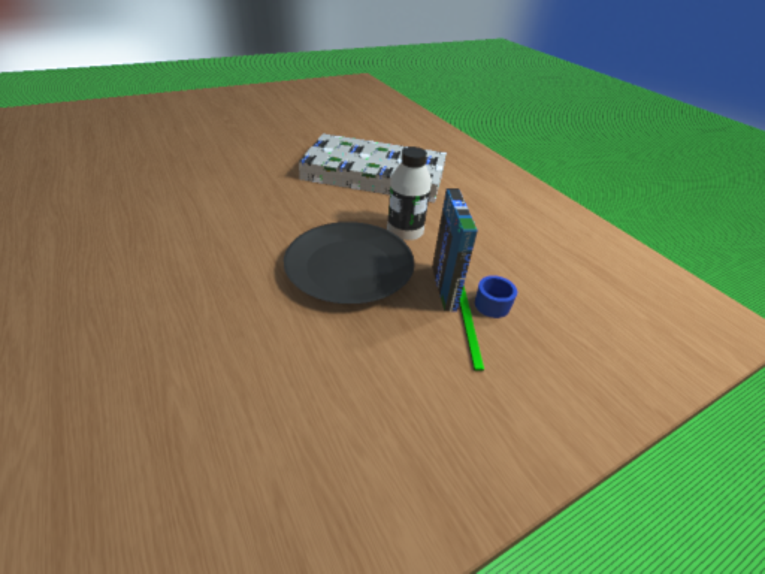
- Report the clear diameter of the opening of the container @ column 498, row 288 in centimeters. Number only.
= 3.2
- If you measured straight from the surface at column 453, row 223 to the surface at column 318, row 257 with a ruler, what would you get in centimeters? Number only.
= 17.5
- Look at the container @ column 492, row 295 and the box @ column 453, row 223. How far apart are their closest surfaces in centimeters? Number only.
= 2.2
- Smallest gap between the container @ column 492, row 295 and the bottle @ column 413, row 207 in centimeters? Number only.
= 12.2
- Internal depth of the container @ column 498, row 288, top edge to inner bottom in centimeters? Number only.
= 2.3
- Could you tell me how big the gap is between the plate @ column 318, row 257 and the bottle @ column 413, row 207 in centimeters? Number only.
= 1.2
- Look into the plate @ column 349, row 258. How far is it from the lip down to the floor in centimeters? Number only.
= 1.2
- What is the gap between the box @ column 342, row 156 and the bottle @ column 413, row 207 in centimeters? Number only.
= 5.7
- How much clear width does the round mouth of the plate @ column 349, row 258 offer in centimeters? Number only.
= 14.6
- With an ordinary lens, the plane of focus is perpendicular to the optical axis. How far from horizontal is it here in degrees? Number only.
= 48
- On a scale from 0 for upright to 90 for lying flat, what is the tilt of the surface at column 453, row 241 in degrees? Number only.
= 1
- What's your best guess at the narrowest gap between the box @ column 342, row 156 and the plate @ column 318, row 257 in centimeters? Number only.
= 10.7
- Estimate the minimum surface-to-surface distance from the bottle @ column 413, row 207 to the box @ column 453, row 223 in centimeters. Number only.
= 5.8
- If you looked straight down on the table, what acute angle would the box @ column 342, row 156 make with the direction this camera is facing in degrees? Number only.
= 80
